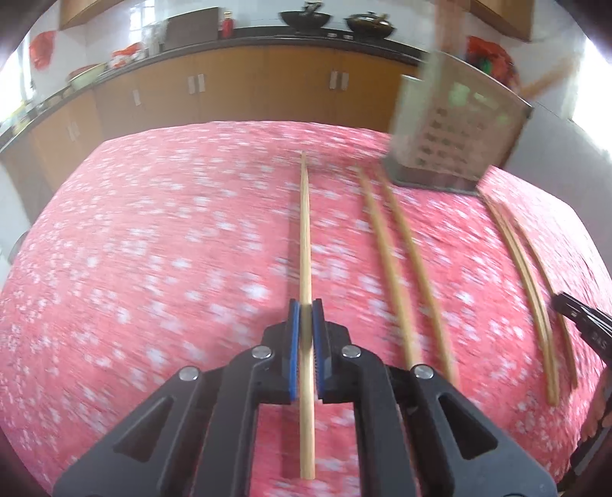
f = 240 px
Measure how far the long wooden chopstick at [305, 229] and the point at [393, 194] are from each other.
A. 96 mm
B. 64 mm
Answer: A
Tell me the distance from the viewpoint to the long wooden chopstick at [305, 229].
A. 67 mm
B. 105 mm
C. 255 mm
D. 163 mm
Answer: D
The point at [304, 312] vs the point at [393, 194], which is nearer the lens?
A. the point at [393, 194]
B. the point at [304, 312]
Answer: B
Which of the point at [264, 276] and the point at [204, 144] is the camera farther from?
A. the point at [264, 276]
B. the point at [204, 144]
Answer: B
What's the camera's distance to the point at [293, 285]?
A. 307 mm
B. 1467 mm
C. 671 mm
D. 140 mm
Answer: D
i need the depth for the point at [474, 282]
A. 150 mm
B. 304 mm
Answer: A
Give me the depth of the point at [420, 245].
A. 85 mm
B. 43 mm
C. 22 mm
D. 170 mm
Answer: D
